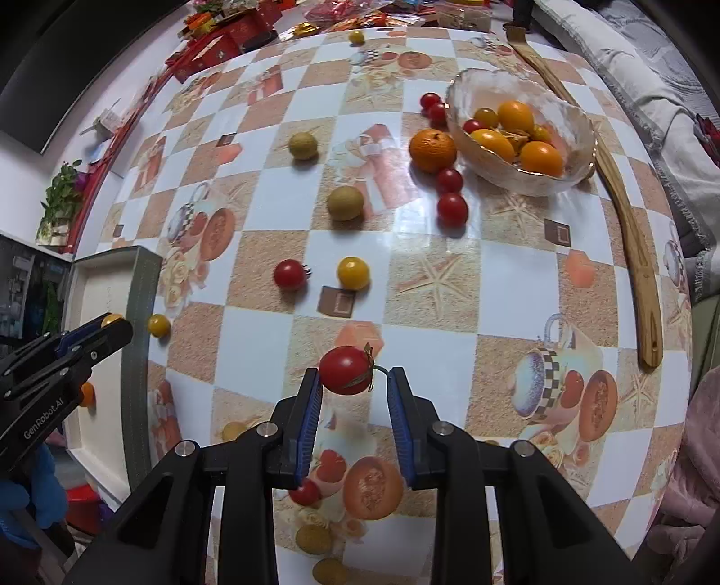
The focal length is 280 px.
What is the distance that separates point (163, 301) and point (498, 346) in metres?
0.29

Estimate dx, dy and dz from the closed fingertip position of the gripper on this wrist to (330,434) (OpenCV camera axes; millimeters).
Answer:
(-16, 50, 45)

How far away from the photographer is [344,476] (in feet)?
0.54

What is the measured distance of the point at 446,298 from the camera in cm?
17.6

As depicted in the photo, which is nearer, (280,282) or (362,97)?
(280,282)

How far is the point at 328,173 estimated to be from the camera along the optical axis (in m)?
0.21

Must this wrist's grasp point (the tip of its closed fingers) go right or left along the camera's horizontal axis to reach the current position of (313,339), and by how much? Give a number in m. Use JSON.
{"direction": "left", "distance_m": 0.029}

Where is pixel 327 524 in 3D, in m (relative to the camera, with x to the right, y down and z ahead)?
(-0.019, 0.162, 0.160)

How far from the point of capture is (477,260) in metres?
0.17

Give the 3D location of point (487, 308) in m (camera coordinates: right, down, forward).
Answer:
(0.088, 0.000, 0.167)

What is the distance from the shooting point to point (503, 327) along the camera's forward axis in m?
0.16

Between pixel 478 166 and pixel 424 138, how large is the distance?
4.4 centimetres

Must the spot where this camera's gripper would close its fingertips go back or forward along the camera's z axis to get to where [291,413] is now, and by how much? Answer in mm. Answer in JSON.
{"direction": "back", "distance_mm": 46}

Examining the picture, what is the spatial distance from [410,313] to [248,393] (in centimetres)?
13.2

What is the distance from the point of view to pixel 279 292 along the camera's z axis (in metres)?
0.20

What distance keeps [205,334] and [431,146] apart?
231mm

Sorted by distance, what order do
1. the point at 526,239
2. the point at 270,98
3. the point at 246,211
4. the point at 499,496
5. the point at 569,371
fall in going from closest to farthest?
the point at 499,496, the point at 569,371, the point at 526,239, the point at 246,211, the point at 270,98

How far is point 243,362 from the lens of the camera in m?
0.20

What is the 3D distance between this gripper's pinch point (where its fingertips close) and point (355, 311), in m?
0.07

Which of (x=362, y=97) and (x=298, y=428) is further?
(x=362, y=97)

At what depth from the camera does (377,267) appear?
189 mm

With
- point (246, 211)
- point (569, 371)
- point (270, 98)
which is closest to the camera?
point (569, 371)

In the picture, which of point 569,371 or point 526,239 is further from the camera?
point 526,239

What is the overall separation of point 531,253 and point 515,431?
124 millimetres

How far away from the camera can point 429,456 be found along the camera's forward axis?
6.7 cm

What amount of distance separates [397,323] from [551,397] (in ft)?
0.40

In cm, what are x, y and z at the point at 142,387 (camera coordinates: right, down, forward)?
(-21.3, 8.1, 21.1)
